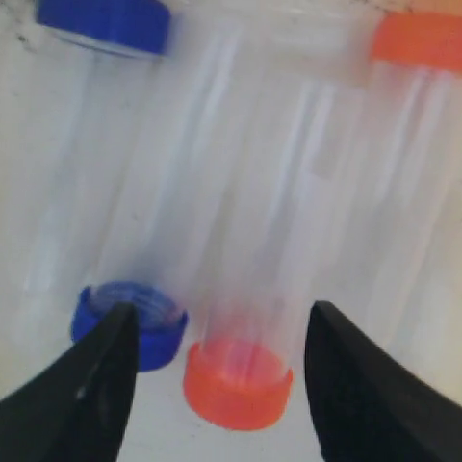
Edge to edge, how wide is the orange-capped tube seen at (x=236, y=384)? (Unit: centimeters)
3.4 centimeters

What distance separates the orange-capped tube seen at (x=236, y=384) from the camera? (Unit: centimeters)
14.8 centimeters

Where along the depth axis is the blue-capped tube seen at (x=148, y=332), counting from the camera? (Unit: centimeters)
14.3 centimeters

